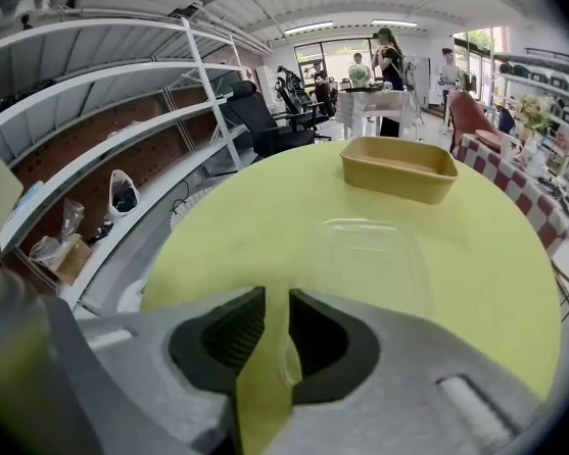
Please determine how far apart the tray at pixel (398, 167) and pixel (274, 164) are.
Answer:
25 cm
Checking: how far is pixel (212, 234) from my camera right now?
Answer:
22 cm
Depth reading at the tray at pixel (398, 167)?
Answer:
16 cm
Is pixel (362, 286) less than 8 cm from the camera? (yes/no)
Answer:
no
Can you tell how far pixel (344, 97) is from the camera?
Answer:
139 cm
